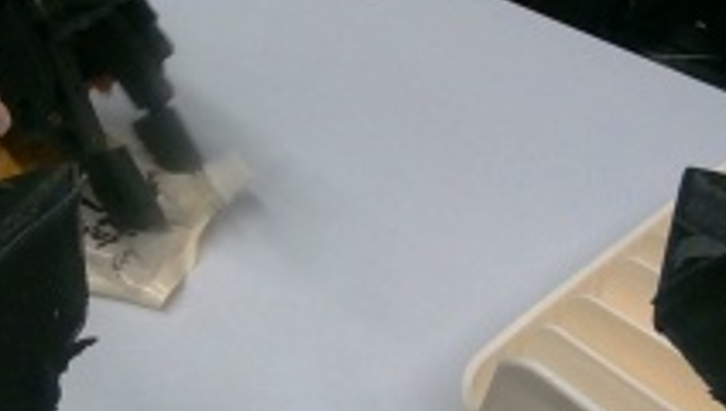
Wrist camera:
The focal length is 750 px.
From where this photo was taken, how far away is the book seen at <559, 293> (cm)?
I can't tell, because I don't see any book.
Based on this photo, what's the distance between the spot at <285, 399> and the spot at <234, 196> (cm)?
That's roughly 12.1 cm.
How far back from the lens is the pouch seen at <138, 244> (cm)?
Around 31.0 cm.
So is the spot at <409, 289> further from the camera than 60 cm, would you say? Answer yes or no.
no
